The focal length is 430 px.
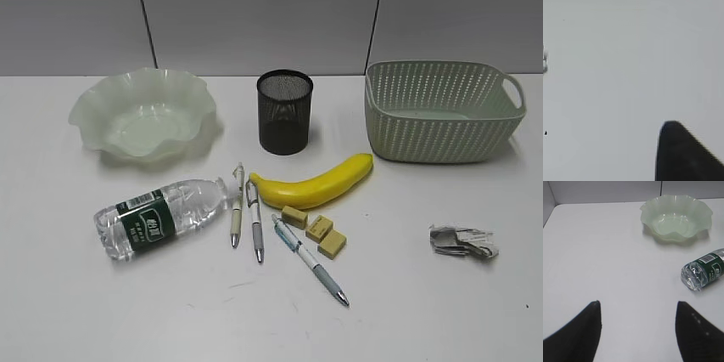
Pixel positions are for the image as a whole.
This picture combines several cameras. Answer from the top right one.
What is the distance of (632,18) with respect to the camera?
18.30 inches

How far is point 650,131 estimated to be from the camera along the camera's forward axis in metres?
0.391

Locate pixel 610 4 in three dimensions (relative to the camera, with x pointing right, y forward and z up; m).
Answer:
(-0.025, 0.472, 0.095)

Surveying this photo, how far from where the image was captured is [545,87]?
0.397m

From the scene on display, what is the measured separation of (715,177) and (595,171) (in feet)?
0.908

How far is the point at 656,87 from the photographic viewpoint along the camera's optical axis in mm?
419

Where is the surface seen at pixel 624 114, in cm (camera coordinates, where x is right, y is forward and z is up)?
(-0.9, 39.6, -2.1)

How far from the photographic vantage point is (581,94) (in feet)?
1.311

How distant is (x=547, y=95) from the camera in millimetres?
392

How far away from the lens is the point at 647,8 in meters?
0.477

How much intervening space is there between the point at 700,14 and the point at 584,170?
8.92 inches

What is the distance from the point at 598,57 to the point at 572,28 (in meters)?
0.044

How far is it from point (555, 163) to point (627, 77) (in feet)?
0.369

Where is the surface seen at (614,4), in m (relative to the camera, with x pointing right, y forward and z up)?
(-0.021, 0.473, 0.095)

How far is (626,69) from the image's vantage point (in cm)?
42.5

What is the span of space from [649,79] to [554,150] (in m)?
0.118

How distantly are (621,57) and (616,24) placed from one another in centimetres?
4.4

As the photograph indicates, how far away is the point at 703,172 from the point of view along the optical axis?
94mm
